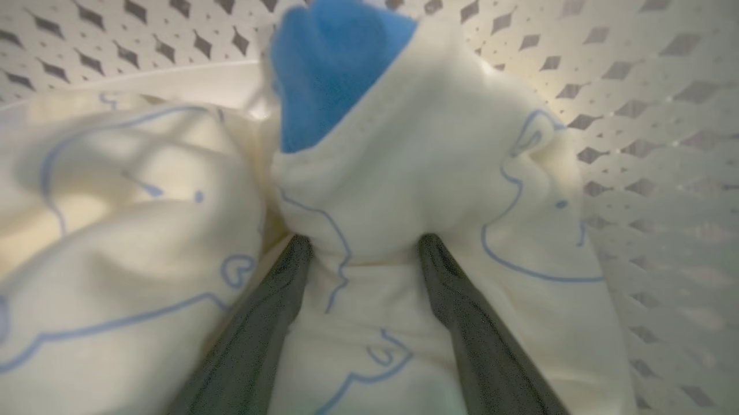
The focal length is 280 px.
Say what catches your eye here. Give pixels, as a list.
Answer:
- clothes [403, 172]

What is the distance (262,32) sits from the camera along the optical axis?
0.11 m

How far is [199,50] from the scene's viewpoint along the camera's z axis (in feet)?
0.34
